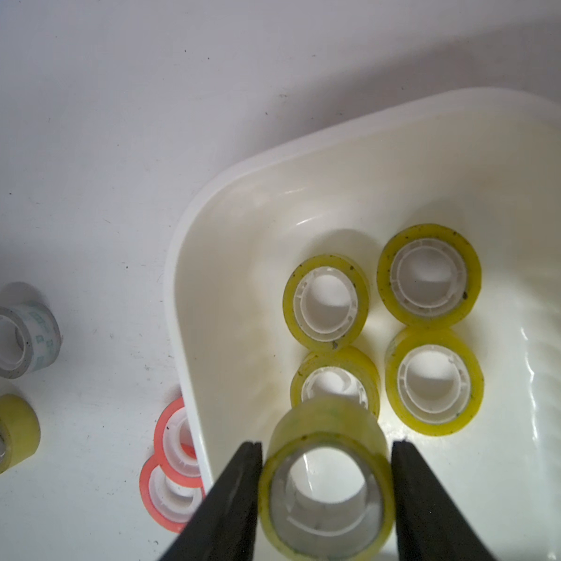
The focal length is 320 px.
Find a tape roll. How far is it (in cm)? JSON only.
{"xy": [311, 528], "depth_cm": 8.4}
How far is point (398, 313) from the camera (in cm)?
15.6
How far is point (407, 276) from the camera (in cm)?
15.9
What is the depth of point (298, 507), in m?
0.086
